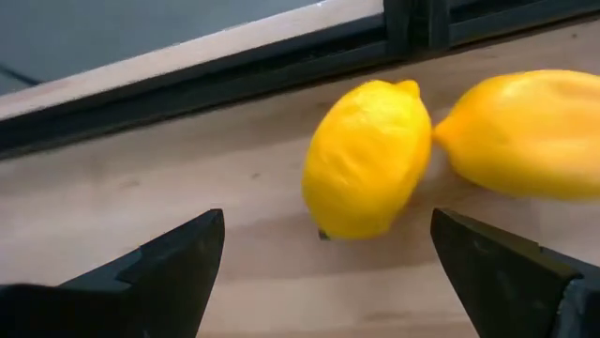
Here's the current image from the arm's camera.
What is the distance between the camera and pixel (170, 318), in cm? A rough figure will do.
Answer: ~7 centimetres
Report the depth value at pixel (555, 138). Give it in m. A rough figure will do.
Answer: ~0.10 metres
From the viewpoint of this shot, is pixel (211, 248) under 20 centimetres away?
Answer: yes
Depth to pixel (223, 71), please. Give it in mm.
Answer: ~161 millimetres
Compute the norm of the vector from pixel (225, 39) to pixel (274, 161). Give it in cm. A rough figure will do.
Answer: ~7 centimetres
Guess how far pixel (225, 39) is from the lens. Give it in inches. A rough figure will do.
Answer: ~6 inches
